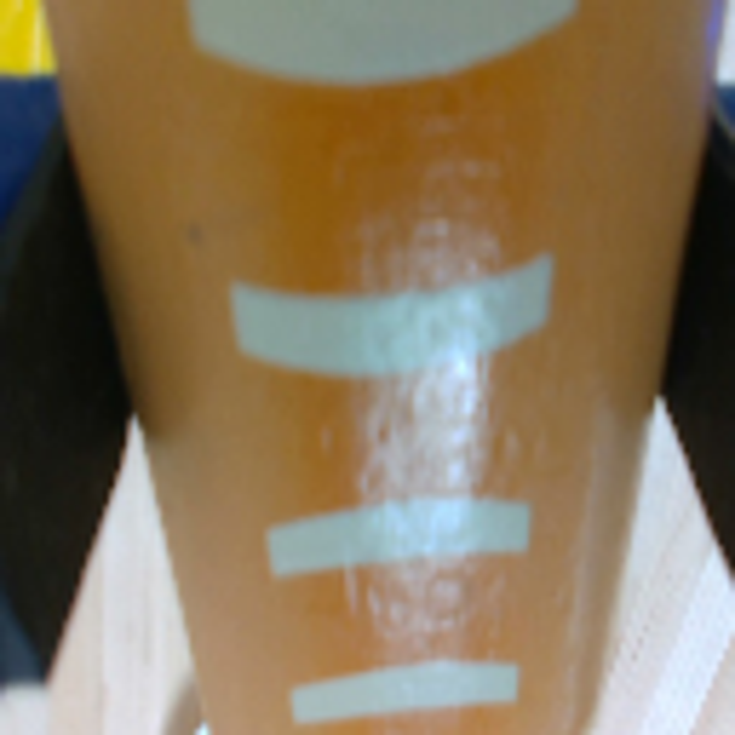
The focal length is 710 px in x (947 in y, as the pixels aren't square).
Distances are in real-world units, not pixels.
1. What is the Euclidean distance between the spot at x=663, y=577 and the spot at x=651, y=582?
0.006 metres
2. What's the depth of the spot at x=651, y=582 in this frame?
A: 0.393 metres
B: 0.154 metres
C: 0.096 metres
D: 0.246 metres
A
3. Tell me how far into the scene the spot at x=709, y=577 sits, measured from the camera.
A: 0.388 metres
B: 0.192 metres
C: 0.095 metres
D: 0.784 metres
A
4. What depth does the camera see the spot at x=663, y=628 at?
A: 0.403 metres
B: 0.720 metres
A
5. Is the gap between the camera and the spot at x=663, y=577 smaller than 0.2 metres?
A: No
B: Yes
A
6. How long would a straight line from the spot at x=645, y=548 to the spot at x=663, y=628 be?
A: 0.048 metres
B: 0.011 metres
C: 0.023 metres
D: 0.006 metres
A
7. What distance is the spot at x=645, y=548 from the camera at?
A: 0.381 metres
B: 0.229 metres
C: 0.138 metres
A
